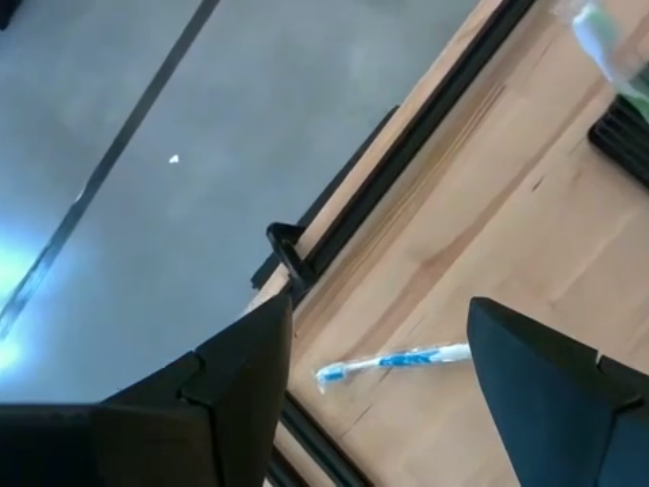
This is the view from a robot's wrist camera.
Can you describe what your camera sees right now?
I see a light wooden surface with black trim along its edge, and a smooth grey floor beyond it. A blue and white toothbrush in clear wrapping lies on the wood between my dark gripper fingers. At the upper right there is a blurry, pale green and white item near a black ridged object.
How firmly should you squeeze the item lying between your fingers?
Gently, just enough to hold it.
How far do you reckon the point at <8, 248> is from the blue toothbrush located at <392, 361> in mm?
It's about 2319 millimetres.
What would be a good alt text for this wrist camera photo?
A robot gripper hovers over a wrapped toothbrush on a wooden tabletop.
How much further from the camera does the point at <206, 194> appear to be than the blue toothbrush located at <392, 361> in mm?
My estimate is 1246 millimetres.
